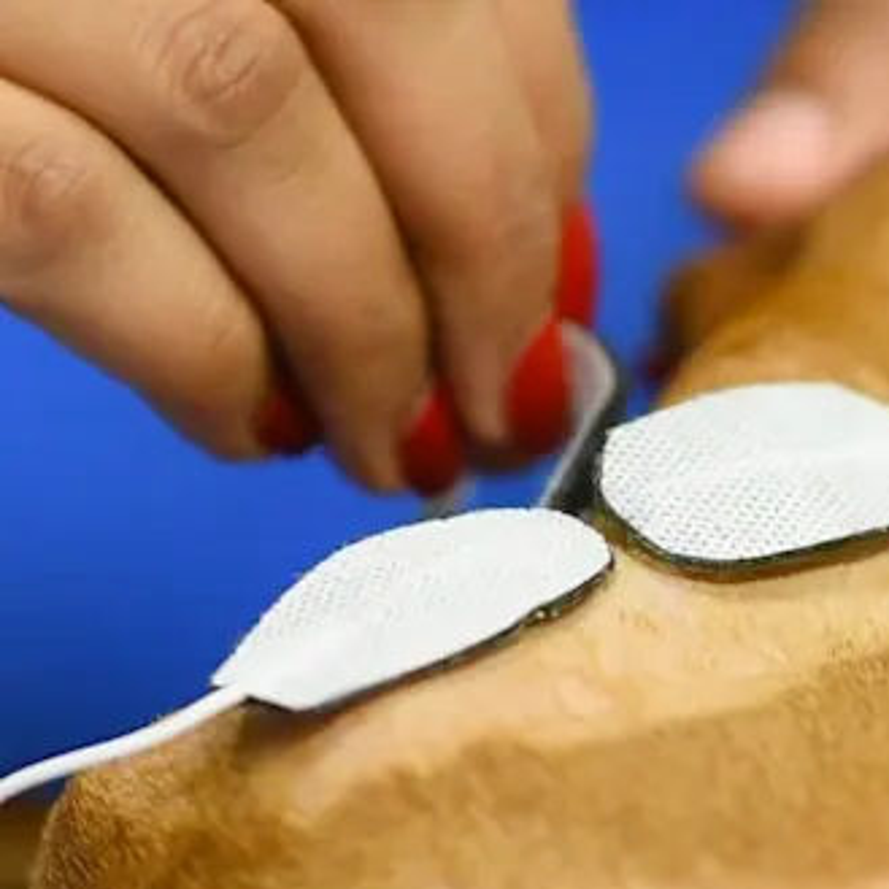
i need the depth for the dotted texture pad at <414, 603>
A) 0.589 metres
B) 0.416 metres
B)
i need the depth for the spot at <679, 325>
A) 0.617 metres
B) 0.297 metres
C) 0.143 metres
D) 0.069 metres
A)
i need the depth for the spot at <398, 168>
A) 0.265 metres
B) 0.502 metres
B)
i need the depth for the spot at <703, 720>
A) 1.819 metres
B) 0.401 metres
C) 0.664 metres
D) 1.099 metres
B)
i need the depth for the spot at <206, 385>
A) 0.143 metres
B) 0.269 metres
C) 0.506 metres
C)
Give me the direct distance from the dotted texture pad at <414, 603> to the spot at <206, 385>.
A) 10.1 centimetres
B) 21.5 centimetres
A)
